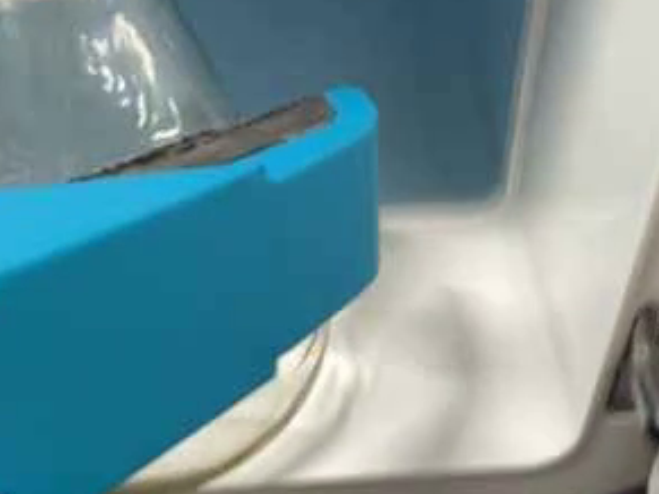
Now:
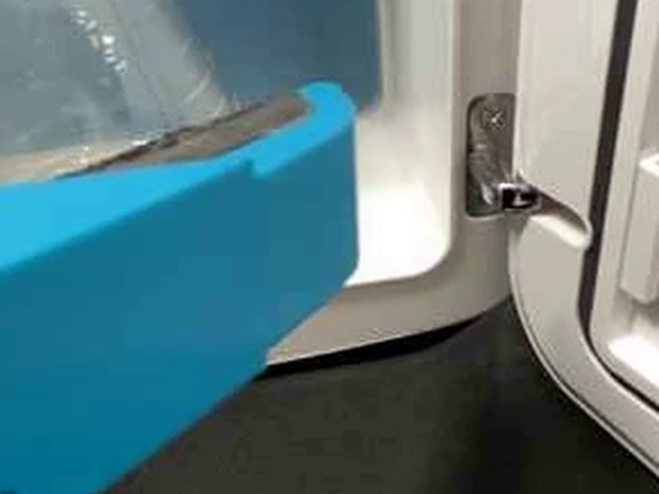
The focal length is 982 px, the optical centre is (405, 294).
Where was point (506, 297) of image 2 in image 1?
[630, 486]
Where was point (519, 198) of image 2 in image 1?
out of view
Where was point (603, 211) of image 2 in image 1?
out of view
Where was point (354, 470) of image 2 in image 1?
out of view
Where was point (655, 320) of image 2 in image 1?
out of view
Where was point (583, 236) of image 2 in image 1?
out of view
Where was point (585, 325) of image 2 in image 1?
out of view
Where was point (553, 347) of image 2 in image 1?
out of view
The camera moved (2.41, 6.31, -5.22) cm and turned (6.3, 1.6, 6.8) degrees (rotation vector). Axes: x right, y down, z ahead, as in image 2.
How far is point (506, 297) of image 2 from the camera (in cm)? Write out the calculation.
In image 1: (630, 486)
Lens distortion: small
Corrected for the turn = (630, 486) rotated by (-6.3, -1.6, -6.8) degrees = (635, 572)
Parallax in y = 572 - 297 = 275 px
Pixels from centre = 572 - 294 = 278 px
Depth = (focal length * move down - pixels from centre * move ahead) / parallax = (982 * 6.31 - 278 * (-5.22)) / 275 = (6196.42 - (-1451.16)) / 275 = 7647.58 / 275 = 27.8 cm
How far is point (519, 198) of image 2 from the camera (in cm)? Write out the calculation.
In image 1: out of view, so can't triangulate
Depth ~ 23.3 cm
